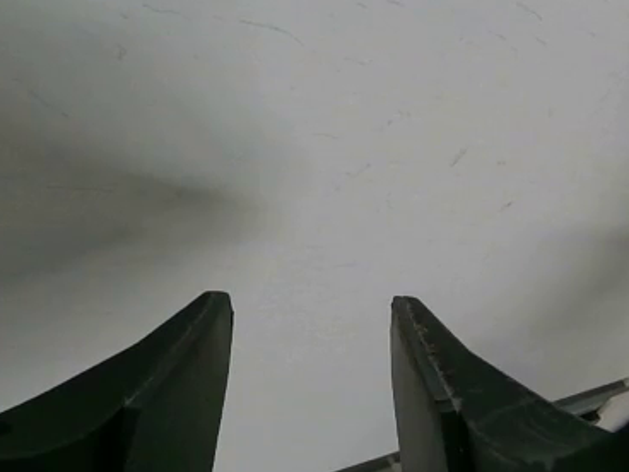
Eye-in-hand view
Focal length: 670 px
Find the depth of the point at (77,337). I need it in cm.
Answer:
The camera is 17.7 cm from the point at (77,337).
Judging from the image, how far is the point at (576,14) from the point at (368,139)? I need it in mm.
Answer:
The distance is about 79 mm.
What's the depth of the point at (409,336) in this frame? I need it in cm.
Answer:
It's roughly 11.9 cm from the lens.
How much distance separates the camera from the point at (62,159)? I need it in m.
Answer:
Maybe 0.137 m.
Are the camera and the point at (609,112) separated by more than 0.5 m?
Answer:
no
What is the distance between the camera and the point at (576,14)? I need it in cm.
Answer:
It's about 20.3 cm away.
